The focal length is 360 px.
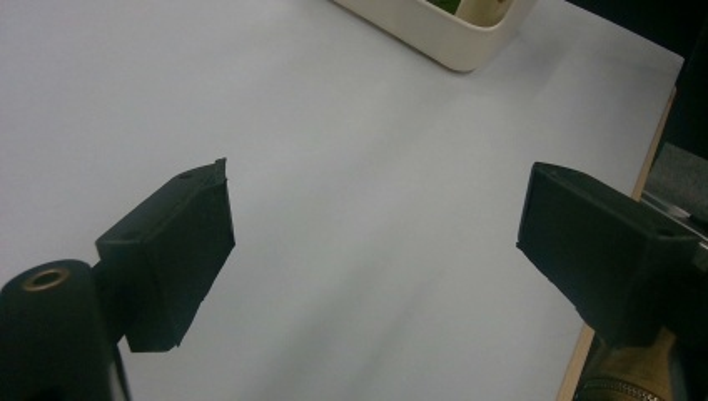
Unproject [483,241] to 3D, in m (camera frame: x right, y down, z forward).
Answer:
(0.085, 0.027, 0.239)

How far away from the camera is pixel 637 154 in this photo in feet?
1.002

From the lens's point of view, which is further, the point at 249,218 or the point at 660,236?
the point at 249,218

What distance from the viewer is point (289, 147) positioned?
0.850 feet

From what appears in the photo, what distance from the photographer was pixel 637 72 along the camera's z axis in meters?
0.371

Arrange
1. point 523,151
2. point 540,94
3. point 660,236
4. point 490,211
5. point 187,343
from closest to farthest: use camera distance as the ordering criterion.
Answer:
point 660,236 → point 187,343 → point 490,211 → point 523,151 → point 540,94

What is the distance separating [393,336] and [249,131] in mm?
171

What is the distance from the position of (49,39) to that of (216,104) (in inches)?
5.91

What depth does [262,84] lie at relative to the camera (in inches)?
11.42

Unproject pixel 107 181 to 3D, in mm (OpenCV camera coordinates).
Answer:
(-154, -12, 226)

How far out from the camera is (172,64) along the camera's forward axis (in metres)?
0.290

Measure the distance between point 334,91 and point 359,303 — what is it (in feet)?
0.574

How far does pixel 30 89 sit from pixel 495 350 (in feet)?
1.162

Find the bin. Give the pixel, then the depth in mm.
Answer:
(433, 32), 306 mm

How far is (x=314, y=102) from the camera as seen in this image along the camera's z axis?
0.287 metres

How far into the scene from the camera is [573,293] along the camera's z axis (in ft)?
0.271

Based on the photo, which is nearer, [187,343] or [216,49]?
[187,343]

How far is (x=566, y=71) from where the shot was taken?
357 millimetres
